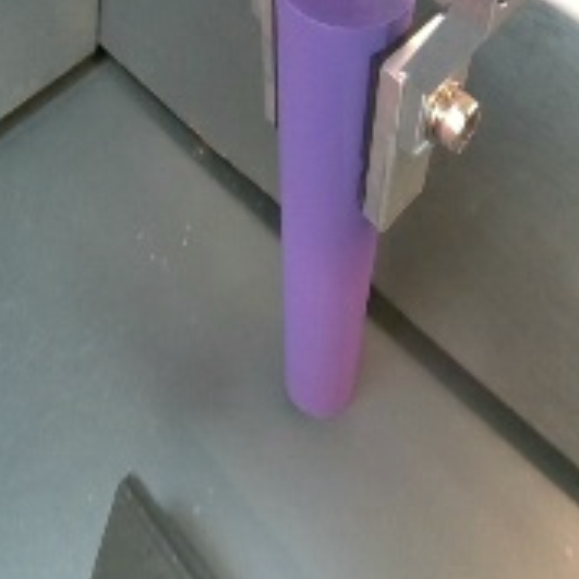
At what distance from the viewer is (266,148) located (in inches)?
10.59

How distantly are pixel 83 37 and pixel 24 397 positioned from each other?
0.185 metres

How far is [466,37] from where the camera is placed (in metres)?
0.109

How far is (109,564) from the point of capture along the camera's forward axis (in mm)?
185

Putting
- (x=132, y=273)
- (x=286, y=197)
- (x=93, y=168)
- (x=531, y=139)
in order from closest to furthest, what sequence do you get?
(x=286, y=197), (x=531, y=139), (x=132, y=273), (x=93, y=168)

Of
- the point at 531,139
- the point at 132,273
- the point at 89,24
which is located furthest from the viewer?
the point at 89,24

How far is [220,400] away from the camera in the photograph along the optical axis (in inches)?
9.17

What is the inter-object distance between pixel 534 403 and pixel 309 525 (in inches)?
3.92

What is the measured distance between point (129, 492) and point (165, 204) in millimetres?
138

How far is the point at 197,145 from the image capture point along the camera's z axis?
30.4cm

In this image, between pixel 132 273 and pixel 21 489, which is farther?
pixel 132 273

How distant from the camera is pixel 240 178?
29.2 cm

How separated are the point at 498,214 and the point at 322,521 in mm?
121

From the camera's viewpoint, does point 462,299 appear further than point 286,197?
Yes

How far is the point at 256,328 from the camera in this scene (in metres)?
0.248

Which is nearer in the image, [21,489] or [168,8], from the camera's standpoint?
[21,489]

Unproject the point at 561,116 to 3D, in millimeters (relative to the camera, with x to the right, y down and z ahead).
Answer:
(110, -53, 201)

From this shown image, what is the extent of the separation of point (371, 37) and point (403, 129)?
0.018m

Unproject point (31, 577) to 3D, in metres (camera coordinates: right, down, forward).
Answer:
(-0.099, 0.083, 0.203)

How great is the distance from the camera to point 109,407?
0.233 metres

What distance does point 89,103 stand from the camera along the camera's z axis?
323 mm

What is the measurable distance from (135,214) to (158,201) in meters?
0.013

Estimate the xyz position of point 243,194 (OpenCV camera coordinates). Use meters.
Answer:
(-0.025, -0.040, 0.286)
